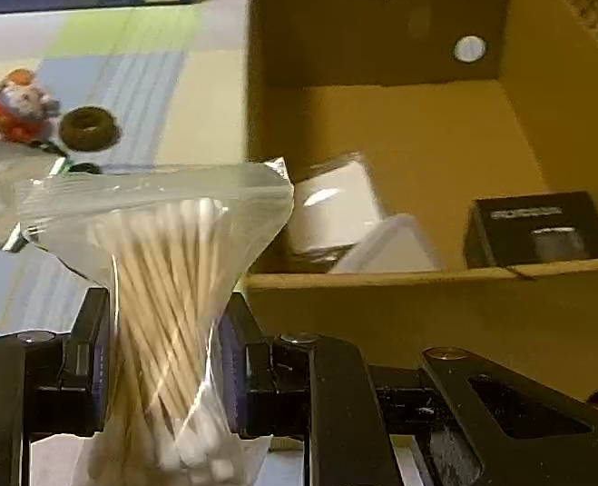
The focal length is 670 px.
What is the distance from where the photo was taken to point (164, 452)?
0.120 metres

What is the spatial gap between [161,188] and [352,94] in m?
0.414

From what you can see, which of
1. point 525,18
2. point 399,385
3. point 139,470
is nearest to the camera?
point 399,385

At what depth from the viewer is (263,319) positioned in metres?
0.257

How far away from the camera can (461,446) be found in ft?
0.250

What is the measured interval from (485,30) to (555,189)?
15.3cm

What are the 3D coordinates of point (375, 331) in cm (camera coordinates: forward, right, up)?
(26.4, 3.0, -3.4)

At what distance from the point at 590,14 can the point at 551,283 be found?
2.277 feet

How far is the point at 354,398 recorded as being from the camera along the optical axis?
3.31 inches

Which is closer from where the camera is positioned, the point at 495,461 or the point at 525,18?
the point at 495,461

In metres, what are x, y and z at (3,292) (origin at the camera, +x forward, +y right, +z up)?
(0.407, -0.187, -0.036)

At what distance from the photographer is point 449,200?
468mm

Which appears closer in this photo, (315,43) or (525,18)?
(525,18)

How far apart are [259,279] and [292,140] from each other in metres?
0.281

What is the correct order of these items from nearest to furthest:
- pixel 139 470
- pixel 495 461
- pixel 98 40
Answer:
pixel 495 461 < pixel 139 470 < pixel 98 40

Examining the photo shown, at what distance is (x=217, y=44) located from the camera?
2.020 ft

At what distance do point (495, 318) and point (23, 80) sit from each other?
1.414 feet

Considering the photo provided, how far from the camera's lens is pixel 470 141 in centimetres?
51.1

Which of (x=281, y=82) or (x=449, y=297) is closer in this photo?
(x=449, y=297)

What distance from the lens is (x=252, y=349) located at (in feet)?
0.343

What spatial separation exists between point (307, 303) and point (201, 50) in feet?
1.381

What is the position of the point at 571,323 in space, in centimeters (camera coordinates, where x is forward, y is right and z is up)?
(27.0, 11.5, -3.6)

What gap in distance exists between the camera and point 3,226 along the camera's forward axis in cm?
43.5
